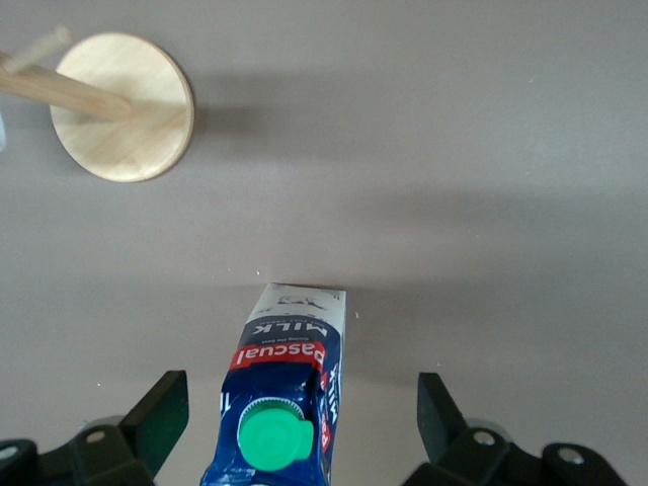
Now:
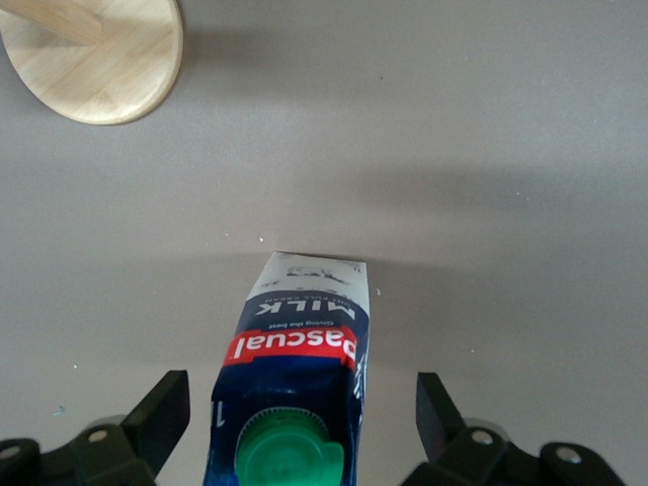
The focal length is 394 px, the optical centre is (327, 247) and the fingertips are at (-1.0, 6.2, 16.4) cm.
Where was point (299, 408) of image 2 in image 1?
[282, 398]
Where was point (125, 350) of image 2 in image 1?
[142, 369]
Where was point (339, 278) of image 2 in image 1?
[319, 305]
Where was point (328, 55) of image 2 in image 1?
[310, 124]
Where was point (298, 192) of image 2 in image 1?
[288, 234]
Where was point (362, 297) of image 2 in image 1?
[337, 319]
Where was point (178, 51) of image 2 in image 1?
[190, 124]
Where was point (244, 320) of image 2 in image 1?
[244, 338]
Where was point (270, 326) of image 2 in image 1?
[263, 341]
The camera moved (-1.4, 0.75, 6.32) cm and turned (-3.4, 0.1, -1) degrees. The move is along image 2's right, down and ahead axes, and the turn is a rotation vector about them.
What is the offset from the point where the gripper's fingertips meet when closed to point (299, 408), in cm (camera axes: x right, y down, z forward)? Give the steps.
Same point in image 1: (282, 398)
Lens distortion: small
Corrected for the turn = (282, 398) rotated by (3.4, -0.1, 1) degrees = (280, 371)
Parallax in y = 371 - 408 = -37 px
Pixels from centre = 371 - 247 = 124 px
Depth = (focal length * move down - pixels from centre * move ahead) / parallax = (394 * 0.75 - 124 * 6.32) / (-37) = (295.5 - 783.68) / (-37) = -488.18 / (-37) = 13.2 cm
Right of the camera = (x - centre x) * depth / focal length = (299 - 327) * 13.2 / 394 = -0.9 cm
Down from the camera = (y - centre y) * depth / focal length = (408 - 247) * 13.2 / 394 = 5.4 cm
Offset = (right, down, depth) - fingertips = (-0.9, 5.4, 13.2) - (-1.0, 6.2, 16.4) = (0.1, -0.8, -3.2) cm
Is that point where the fingertips would close? maybe
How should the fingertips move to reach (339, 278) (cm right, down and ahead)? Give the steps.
Same point in image 1: (319, 305)
Lens distortion: small
Corrected for the turn = (319, 305) rotated by (3.4, -0.1, 1) degrees = (318, 281)
Parallax in x = 318 - 339 = -21 px
Pixels from centre = 318 - 327 = -9 px
Depth = (focal length * move right - pixels from centre * move ahead) / parallax = (394 * (-1.4) - (-9) * 6.32) / (-21) = (-551.6 - (-56.88)) / (-21) = -494.72 / (-21) = 23.6 cm
Right of the camera = (x - centre x) * depth / focal length = (339 - 327) * 23.6 / 394 = 0.7 cm
Down from the camera = (y - centre y) * depth / focal length = (278 - 247) * 23.6 / 394 = 1.9 cm
Offset = (right, down, depth) - fingertips = (0.7, 1.9, 23.6) - (-1.0, 6.2, 16.4) = (1.7, -4.3, 7.2) cm
Is that point where the fingertips would close? no
